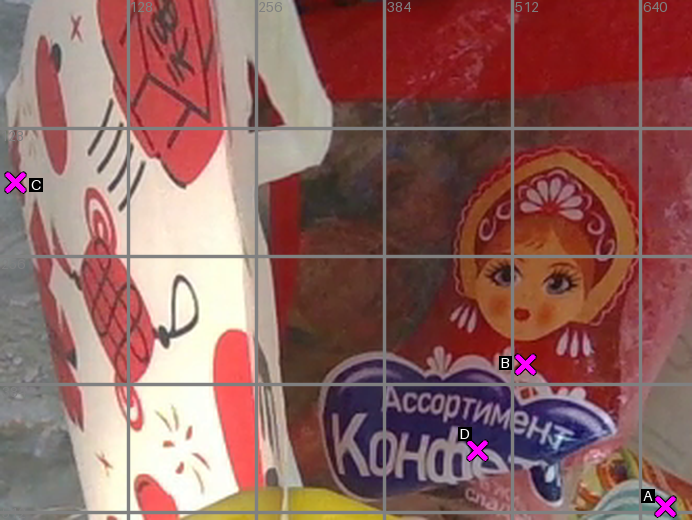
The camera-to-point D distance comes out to 16.4 cm.
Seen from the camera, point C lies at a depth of 30.5 cm.
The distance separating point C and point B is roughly 21.8 cm.
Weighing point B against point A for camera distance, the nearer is point B.
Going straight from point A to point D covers 6.2 cm.
